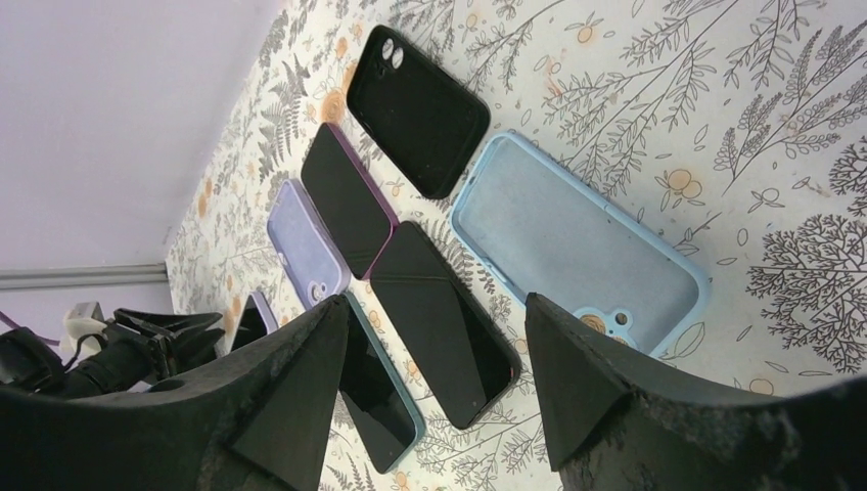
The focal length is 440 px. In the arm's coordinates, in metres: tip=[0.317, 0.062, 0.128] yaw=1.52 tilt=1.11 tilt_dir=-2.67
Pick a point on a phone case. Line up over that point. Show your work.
Phone case: at (561, 246)
Spot straight below the gripper: (598, 287)
Error right in the picture ~ -0.021 m
Error up in the picture ~ 0.022 m
Picture right, in the arm's axes = (cos(yaw), sin(yaw)) = (cos(1.52), sin(1.52)) = (0.051, 0.999)
Picture up, in the arm's axes = (-sin(yaw), cos(yaw)) = (-0.999, 0.051)
Move = error right * picture right + error up * picture up = -0.021 * (0.051, 0.999) + 0.022 * (-0.999, 0.051) = (-0.023, -0.020) m
Target = tip + move = (0.317, 0.062) + (-0.023, -0.020) = (0.294, 0.042) m
Distance to move = sqrt((-0.023)**2 + (-0.020)**2) = 0.030 m
Lined up already (within 0.02 m)? 0.030 >= 0.02, so no
